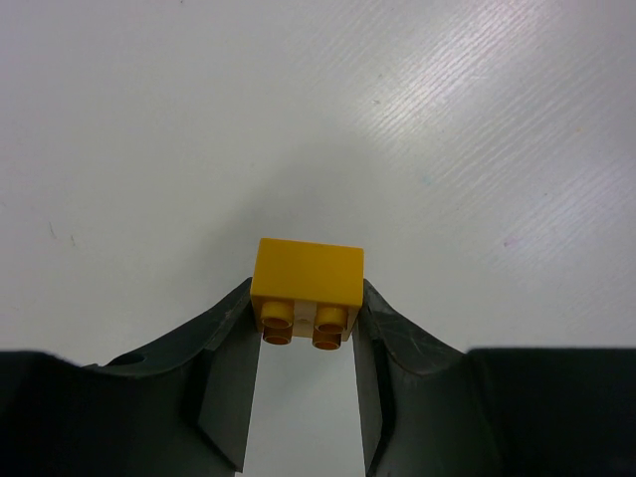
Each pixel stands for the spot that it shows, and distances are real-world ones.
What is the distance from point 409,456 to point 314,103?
0.218 m

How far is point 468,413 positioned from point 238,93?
9.59 inches

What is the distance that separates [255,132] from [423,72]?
110 millimetres

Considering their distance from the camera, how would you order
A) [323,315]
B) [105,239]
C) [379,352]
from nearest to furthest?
[379,352], [323,315], [105,239]

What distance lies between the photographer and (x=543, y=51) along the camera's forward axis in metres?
0.224

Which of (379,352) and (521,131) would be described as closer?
(379,352)

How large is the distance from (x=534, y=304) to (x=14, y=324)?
1.253 ft

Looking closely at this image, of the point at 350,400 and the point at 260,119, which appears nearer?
the point at 260,119

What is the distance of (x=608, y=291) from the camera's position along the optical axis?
249mm

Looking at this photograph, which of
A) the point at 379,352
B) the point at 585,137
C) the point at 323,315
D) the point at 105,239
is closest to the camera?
the point at 379,352

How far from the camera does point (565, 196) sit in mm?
240

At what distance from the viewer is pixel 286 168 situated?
0.829 feet

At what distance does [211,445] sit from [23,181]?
280 mm

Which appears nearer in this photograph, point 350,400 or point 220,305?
point 220,305

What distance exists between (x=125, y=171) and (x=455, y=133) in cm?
21.7

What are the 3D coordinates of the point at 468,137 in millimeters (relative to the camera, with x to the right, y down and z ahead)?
(93, -62, 238)

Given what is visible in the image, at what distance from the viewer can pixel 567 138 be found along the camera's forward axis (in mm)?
233

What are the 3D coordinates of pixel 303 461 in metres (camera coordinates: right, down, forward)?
(-0.012, 0.174, 0.300)

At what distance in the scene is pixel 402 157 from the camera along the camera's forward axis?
0.803 feet

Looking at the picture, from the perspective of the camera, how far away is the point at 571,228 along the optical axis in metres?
0.244

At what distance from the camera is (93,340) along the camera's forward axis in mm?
294

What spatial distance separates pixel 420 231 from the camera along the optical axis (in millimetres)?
253

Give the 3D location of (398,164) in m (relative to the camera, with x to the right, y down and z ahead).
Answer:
(0.051, -0.047, 0.246)
